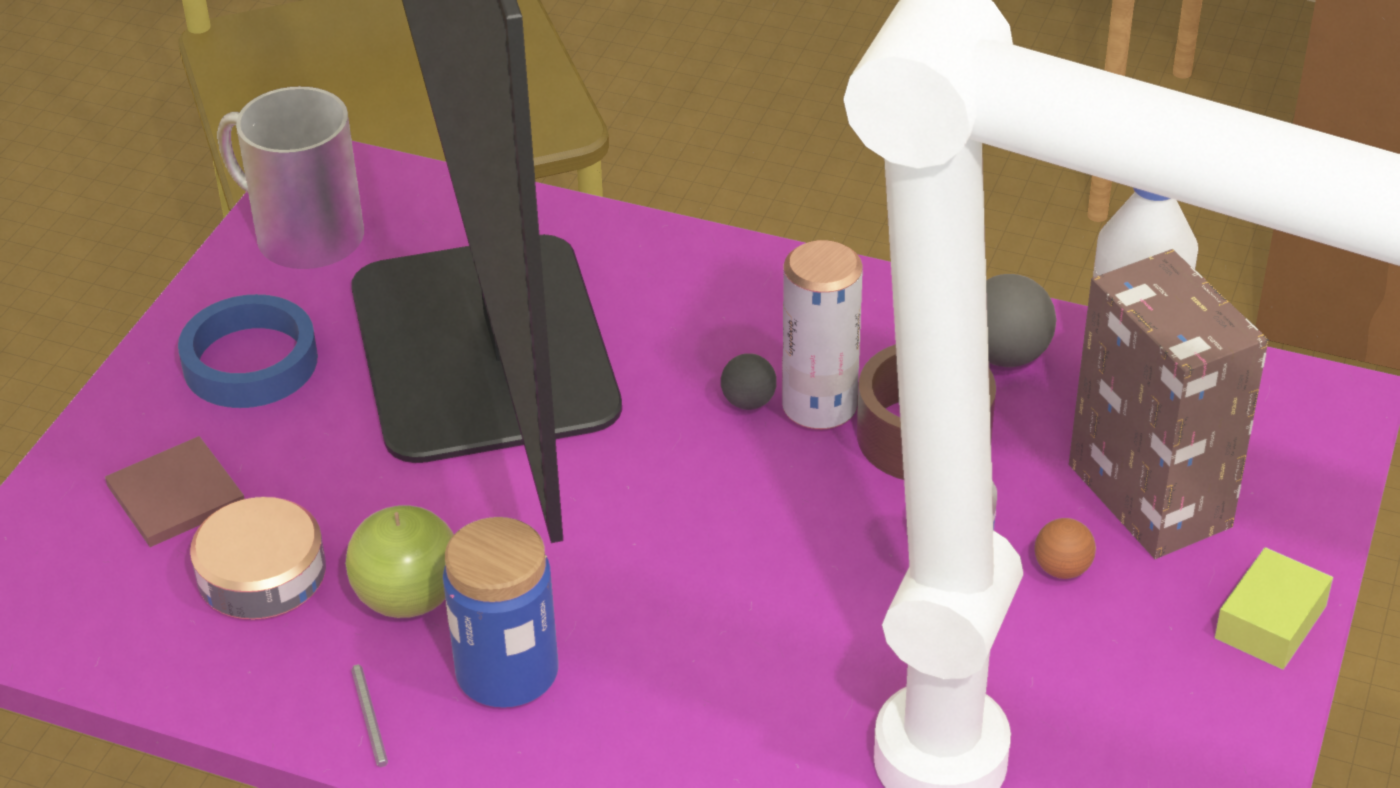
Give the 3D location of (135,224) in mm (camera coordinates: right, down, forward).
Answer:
(-795, -239, 3397)

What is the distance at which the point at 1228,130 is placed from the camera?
42.77 inches

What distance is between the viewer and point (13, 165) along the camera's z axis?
3.50 meters

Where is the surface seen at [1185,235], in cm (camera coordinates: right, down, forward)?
(32.1, -10.5, 159.6)

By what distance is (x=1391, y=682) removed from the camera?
274.3 centimetres

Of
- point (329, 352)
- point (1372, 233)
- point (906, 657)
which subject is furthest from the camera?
point (329, 352)

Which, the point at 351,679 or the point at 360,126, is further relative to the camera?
the point at 360,126

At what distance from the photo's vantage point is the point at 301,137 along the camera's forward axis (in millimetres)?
1847

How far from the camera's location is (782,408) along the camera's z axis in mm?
1710

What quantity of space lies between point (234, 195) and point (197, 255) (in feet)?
2.83

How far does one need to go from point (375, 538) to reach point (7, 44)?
2.45 m

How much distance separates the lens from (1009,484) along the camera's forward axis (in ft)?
5.41

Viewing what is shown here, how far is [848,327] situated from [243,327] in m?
0.46

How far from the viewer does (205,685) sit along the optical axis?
5.017ft

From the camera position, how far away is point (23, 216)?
3415 mm

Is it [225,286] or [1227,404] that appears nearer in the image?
[1227,404]

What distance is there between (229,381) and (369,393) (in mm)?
99
